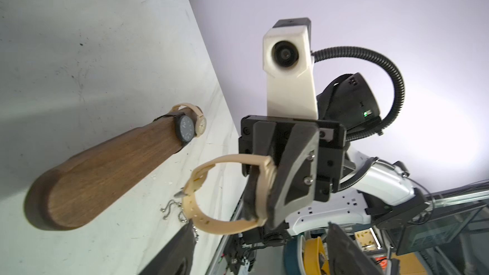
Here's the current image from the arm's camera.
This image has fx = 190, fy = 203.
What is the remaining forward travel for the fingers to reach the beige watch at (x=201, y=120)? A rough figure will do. 10 inches
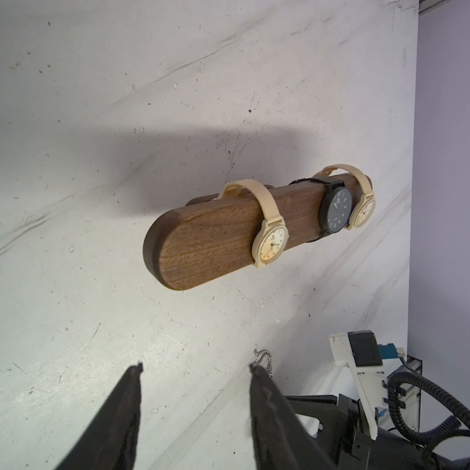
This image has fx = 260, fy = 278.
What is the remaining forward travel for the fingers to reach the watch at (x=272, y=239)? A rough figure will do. 4 inches
